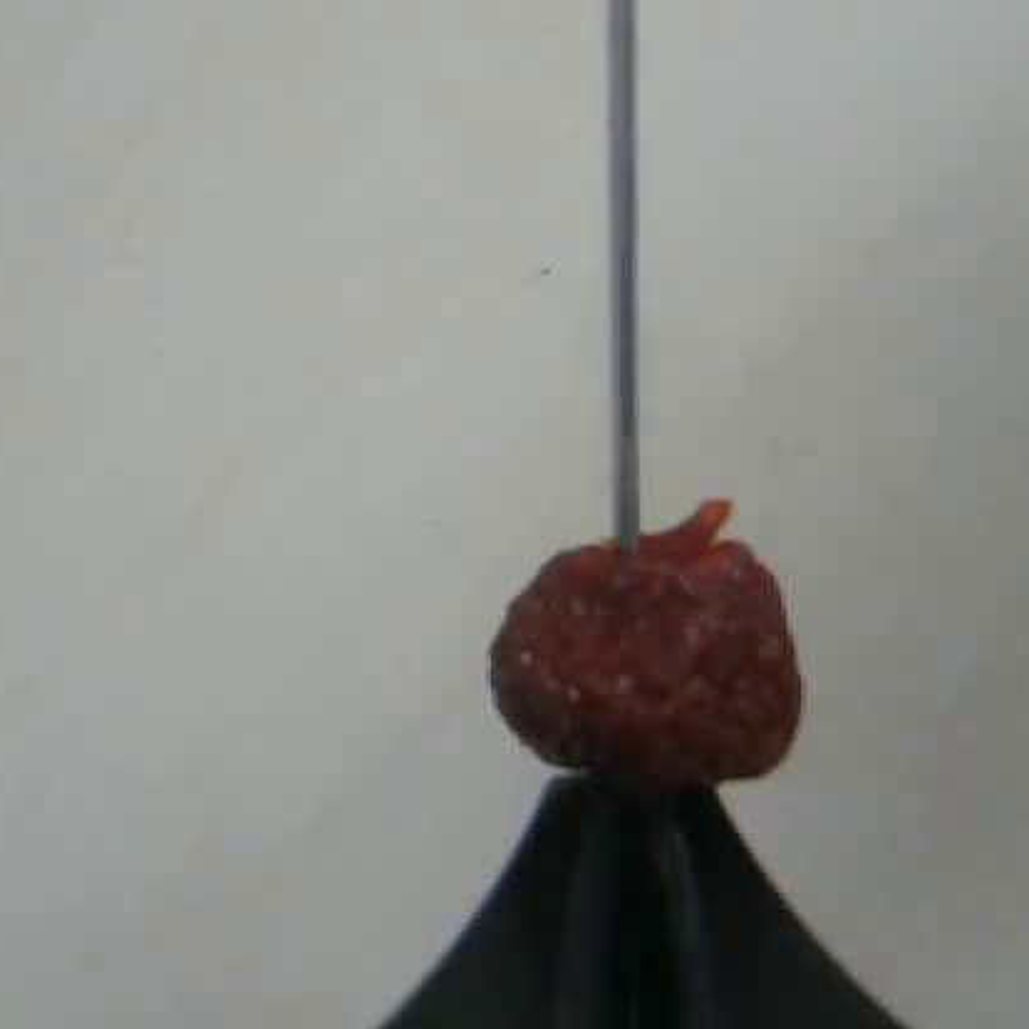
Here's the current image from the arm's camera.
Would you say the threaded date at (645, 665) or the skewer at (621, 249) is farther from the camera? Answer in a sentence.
The skewer is further away.
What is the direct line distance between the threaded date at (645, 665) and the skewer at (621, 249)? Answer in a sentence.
I'd say 15.6 cm.
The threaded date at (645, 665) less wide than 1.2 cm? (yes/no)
No.
